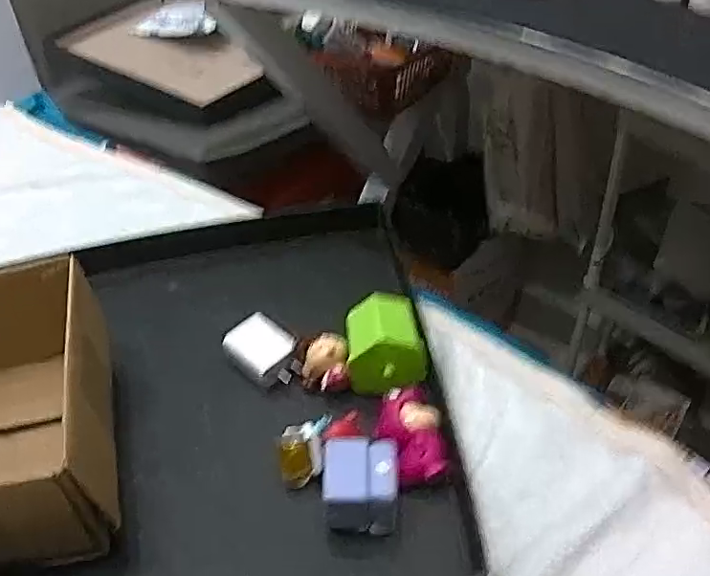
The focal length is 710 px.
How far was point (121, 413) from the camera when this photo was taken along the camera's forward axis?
0.47 metres

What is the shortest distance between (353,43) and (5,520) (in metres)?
0.63

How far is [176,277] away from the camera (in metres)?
0.57

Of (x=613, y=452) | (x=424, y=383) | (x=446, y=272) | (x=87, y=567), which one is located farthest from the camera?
(x=446, y=272)

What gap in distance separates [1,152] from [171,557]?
610 millimetres

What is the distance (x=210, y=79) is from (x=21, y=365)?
51.5 centimetres

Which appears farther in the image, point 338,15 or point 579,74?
point 338,15

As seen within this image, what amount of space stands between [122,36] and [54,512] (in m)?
0.81

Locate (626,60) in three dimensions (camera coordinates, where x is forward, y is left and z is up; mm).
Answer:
(385, -160, 137)

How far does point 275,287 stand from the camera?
55.5cm

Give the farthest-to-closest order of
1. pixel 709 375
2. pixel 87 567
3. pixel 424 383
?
pixel 709 375, pixel 424 383, pixel 87 567

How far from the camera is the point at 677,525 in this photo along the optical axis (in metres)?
0.38

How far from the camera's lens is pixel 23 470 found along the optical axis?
1.387 ft

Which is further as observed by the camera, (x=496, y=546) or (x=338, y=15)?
(x=338, y=15)

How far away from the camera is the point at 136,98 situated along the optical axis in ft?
2.80

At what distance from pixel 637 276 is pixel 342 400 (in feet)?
1.55

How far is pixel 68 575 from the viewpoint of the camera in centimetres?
37.3

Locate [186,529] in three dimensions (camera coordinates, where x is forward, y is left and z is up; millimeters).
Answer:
(400, 100, -143)

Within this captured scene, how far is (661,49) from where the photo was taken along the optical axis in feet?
1.32

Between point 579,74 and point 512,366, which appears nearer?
point 579,74

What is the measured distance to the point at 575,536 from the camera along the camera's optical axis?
1.258 ft

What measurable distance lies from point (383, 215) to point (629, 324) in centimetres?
37.1

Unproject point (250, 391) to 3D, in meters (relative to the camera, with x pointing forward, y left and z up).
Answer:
(0.480, 0.071, -0.070)
